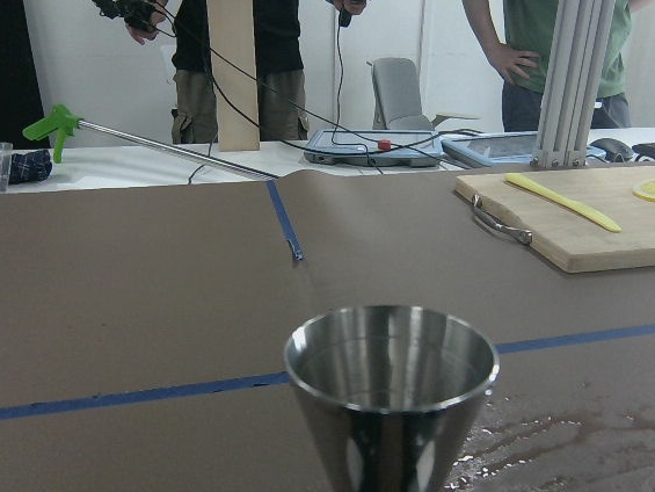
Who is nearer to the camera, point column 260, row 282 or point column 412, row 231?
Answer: In the comparison between point column 260, row 282 and point column 412, row 231, the closer to the camera is point column 260, row 282.
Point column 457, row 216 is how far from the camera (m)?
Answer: Along the camera's viewing axis, point column 457, row 216 is 0.560m out.
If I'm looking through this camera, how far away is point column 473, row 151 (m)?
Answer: The camera depth at point column 473, row 151 is 1.135m.
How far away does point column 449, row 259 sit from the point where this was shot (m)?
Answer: From the lens, point column 449, row 259 is about 0.464m away.
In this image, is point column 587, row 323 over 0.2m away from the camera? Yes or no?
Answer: Yes
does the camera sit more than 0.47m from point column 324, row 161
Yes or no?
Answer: Yes
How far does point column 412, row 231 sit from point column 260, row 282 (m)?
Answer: The distance of point column 260, row 282 from point column 412, row 231 is about 0.172m.
